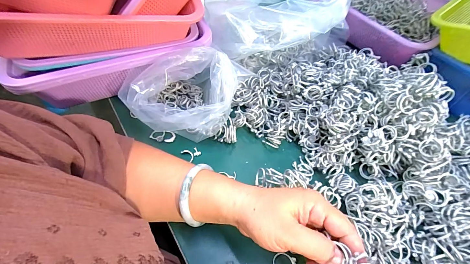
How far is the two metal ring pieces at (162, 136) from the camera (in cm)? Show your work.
Edge pixels: (149, 135), (175, 137)
True span: about 4.1 cm
Span in pixels = sqrt((175 - 149)^2 + (137 - 135)^2) = 26 px
Focal length: about 240 px
Depth = focal length * true span / span in pixels = 240 * 4.1 / 26 = 37.8 cm
